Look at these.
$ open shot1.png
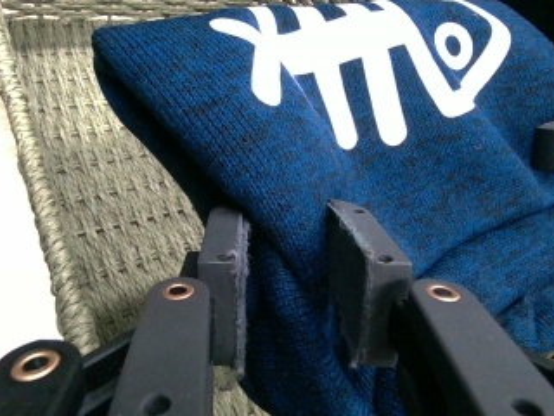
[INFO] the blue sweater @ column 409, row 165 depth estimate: 150 mm
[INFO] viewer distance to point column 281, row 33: 118 mm
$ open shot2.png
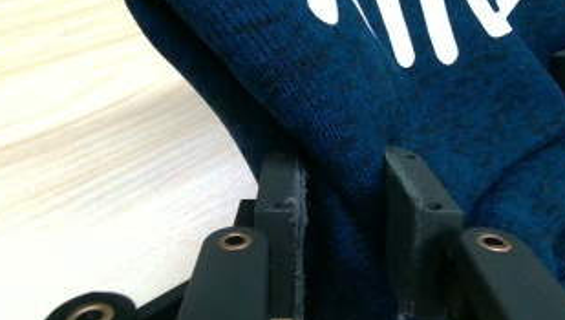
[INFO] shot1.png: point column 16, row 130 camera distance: 117 mm
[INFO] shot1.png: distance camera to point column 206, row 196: 109 mm
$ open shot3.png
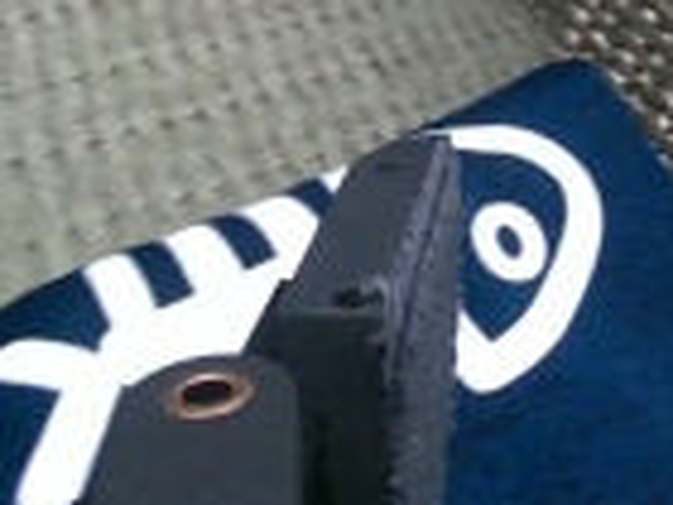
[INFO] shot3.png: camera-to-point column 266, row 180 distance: 317 mm
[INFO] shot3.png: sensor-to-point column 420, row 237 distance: 88 mm
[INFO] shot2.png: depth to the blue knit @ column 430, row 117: 140 mm
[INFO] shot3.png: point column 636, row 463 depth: 230 mm
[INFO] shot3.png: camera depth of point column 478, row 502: 225 mm
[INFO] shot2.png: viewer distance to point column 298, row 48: 88 mm
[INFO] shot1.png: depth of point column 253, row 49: 100 mm
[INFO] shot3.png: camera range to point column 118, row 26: 341 mm
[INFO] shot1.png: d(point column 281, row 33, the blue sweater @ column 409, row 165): 71 mm
